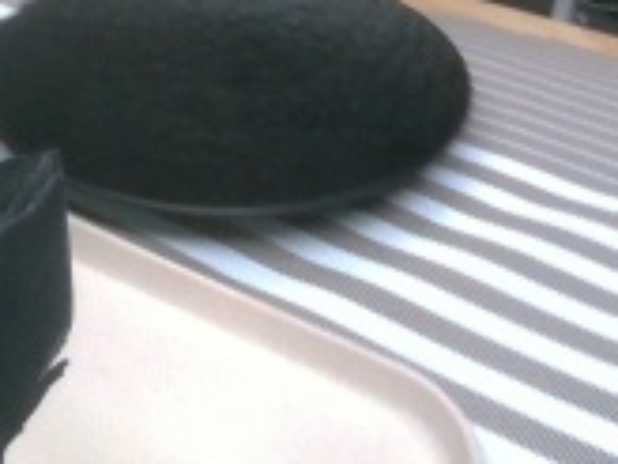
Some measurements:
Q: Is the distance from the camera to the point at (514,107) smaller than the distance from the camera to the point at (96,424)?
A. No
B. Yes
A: A
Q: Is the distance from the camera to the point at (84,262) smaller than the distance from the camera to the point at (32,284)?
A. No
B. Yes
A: A
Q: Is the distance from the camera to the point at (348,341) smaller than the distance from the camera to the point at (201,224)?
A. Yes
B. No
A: A
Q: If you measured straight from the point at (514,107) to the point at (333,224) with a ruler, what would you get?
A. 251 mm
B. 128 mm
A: B
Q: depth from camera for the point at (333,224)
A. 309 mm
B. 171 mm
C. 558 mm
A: A
